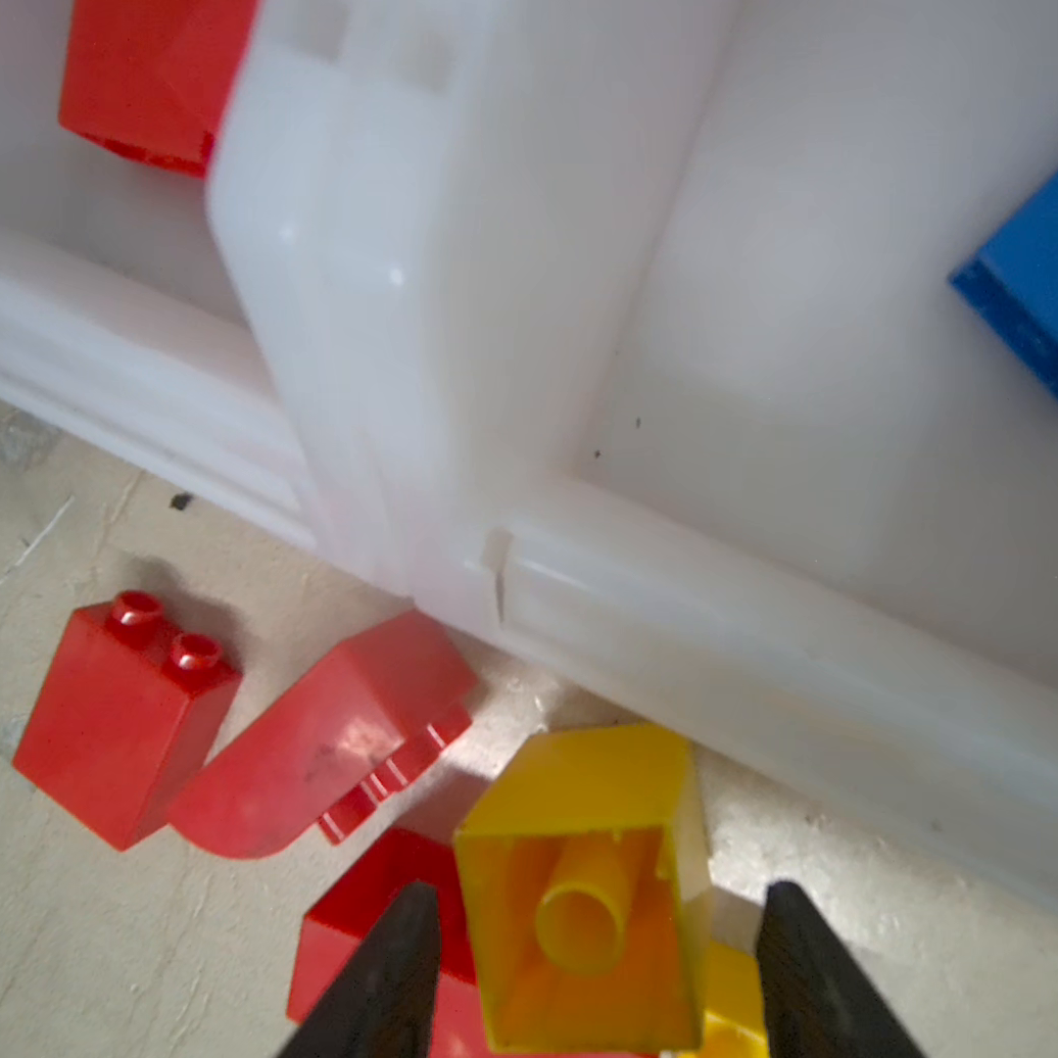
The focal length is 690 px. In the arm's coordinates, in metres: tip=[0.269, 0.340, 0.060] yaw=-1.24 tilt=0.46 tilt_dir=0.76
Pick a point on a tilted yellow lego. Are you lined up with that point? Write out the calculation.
Tilted yellow lego: pixel (577, 816)
Where the gripper would land: (603, 903)
Gap right in the picture ~ -0.004 m
Gap up in the picture ~ 0.011 m
Picture right, in the arm's axes = (cos(yaw), sin(yaw)) = (cos(-1.24), sin(-1.24)) = (0.325, -0.946)
Picture up, in the arm's axes = (-sin(yaw), cos(yaw)) = (0.946, 0.325)
Move = gap right * picture right + gap up * picture up = -0.004 * (0.325, -0.946) + 0.011 * (0.946, 0.325) = (0.009, 0.007) m
Target = tip + move = (0.269, 0.340) + (0.009, 0.007) = (0.278, 0.347) m
Distance to move = sqrt(0.009**2 + 0.007**2) = 0.011 m
Lined up (within 0.02 m)? 0.011 < 0.02, so yes
